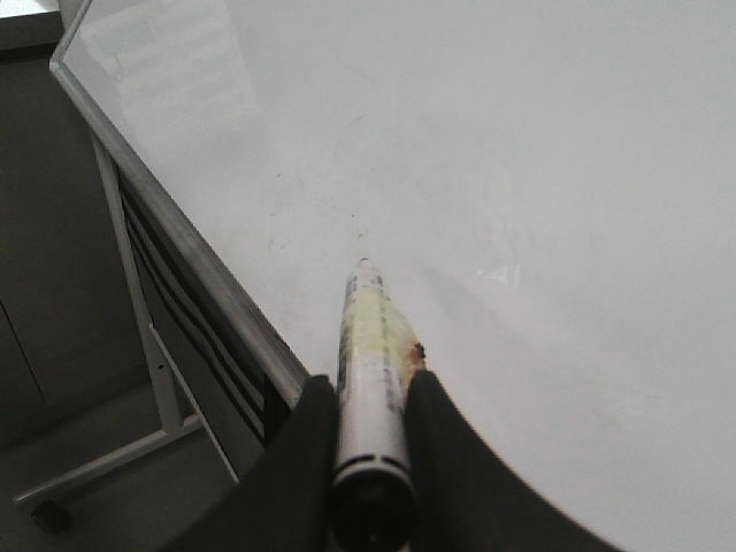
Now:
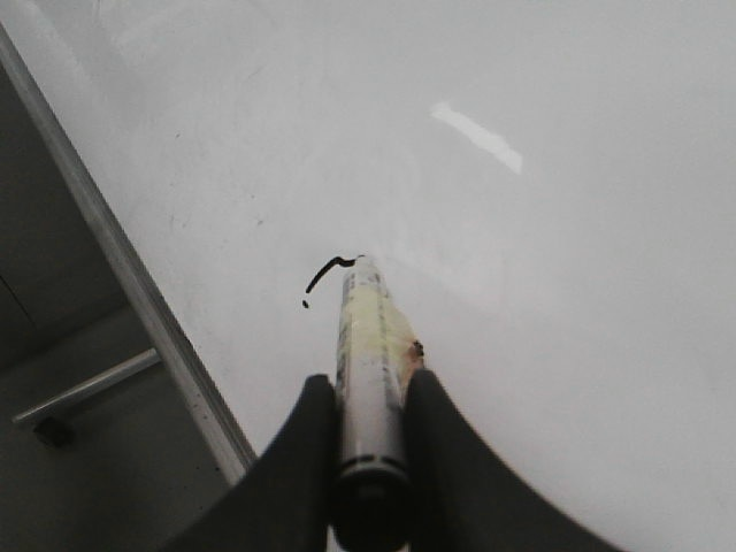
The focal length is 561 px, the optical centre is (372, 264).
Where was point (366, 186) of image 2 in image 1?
[461, 197]
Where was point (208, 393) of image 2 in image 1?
hidden
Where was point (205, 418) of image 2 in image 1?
hidden
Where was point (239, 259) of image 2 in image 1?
[339, 267]
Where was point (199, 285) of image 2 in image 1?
[297, 295]
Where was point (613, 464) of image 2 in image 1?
[696, 386]
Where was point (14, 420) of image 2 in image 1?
[13, 501]
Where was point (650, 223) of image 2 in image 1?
[708, 199]
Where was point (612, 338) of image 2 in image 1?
[686, 288]
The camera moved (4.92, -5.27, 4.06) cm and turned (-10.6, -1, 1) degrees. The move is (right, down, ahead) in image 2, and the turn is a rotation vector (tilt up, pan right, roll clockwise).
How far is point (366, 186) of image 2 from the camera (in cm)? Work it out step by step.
In image 1: (461, 197)
Lens distortion: small
Corrected for the turn = (461, 197) rotated by (10.6, 1, -1) degrees = (473, 86)
Disparity in x = 473 − 366 = 107 px
Pixels from centre = 473 − 372 = 101 px
Depth = (focal length × move right − pixels from centre × move ahead) ÷ disparity = (561 × 4.92 − 101 × 4.06) ÷ 107 = (2760.12 − 410.06) ÷ 107 = 2350.06 ÷ 107 = 22.0 cm
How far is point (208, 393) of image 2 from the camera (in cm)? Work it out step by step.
In image 1: hidden, so can't triangulate
Depth by eye ≈ 27.1 cm
